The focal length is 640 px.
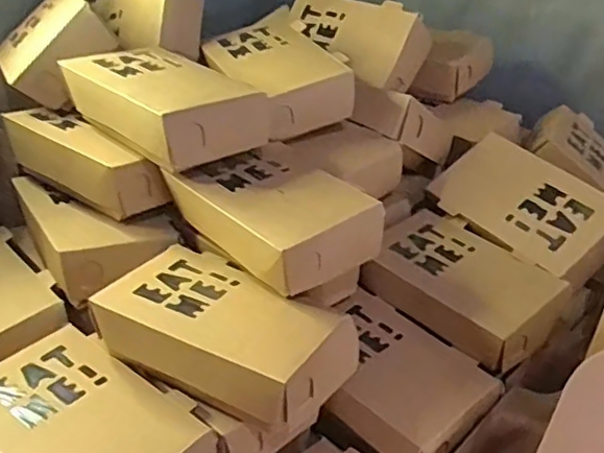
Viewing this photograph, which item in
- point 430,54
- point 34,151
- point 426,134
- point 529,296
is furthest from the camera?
point 430,54

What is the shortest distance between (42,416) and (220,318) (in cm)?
12.3

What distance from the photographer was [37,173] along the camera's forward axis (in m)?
0.530

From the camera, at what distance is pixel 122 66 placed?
497mm

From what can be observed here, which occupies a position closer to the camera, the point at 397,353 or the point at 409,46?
the point at 397,353

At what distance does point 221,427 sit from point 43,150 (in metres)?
0.275

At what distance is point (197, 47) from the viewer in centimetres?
60.6

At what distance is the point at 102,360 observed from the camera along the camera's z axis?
0.421 metres

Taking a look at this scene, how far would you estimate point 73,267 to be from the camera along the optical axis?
1.514ft

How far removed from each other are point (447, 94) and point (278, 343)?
15.64 inches

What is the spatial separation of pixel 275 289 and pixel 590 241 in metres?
0.263

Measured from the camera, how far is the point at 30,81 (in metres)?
0.522

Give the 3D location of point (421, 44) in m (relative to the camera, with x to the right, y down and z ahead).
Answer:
(0.121, -0.184, 0.640)

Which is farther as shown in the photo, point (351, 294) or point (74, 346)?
point (351, 294)

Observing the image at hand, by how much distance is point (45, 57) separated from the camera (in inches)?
20.39

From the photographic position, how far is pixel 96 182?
18.76 inches

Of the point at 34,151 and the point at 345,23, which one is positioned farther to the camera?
the point at 345,23

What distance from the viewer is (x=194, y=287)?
0.426 meters

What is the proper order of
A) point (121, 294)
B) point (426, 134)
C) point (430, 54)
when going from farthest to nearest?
point (430, 54) → point (426, 134) → point (121, 294)

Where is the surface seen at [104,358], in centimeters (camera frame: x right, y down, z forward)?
(-13.0, 8.7, 42.2)

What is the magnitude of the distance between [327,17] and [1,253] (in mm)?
394

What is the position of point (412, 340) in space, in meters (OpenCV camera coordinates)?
(0.085, 0.088, 0.488)

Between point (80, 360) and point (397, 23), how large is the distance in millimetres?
436
